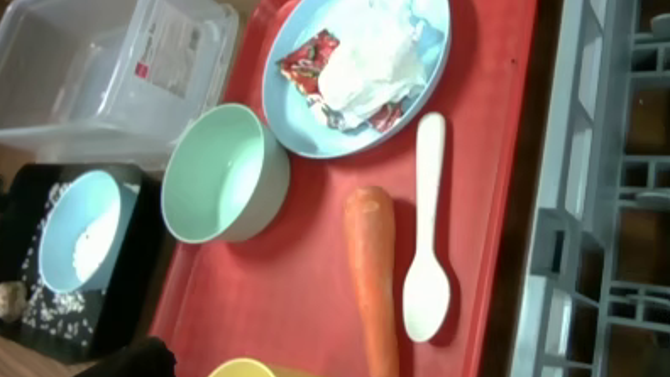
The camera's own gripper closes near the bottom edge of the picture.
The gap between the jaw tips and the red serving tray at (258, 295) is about thirty-six centimetres.
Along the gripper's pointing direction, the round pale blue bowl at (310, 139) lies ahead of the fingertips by thirty-five centimetres.
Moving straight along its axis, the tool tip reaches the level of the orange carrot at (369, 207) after twenty-five centimetres.
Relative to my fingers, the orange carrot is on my left.
